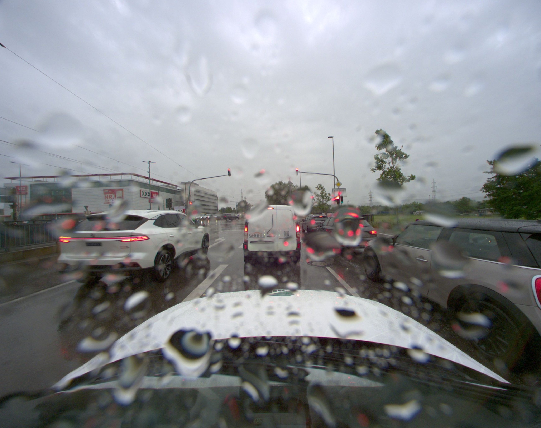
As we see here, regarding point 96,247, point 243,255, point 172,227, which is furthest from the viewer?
point 243,255

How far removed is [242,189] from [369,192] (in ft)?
65.2

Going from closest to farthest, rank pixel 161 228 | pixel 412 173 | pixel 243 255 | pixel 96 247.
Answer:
pixel 96 247 < pixel 161 228 < pixel 243 255 < pixel 412 173

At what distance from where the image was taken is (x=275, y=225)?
5878 millimetres

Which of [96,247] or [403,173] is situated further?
[403,173]

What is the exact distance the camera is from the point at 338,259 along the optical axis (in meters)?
7.22

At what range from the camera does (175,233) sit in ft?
17.1

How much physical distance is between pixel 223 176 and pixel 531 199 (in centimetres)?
4117

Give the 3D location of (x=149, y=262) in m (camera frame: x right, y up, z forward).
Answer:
(-2.49, -0.97, 4.05)

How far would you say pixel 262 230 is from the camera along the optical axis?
19.4 ft

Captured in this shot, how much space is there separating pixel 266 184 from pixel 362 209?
1930 cm

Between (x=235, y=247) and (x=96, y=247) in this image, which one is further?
(x=235, y=247)

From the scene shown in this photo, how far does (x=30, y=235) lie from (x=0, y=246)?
784 millimetres

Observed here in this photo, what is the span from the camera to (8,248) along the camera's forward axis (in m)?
6.40

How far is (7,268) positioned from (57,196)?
61.3 feet

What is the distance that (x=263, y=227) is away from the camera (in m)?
5.88

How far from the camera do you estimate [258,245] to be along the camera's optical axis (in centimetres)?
584

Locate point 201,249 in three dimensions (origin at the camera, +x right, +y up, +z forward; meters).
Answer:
(-2.45, -1.20, 6.83)

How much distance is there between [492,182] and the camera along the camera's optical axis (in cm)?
2972

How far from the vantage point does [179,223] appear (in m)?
5.84

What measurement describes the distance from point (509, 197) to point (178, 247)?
141 ft

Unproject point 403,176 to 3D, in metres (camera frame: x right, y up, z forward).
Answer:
(9.94, 2.76, 15.60)

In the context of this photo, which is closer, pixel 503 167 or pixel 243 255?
pixel 243 255
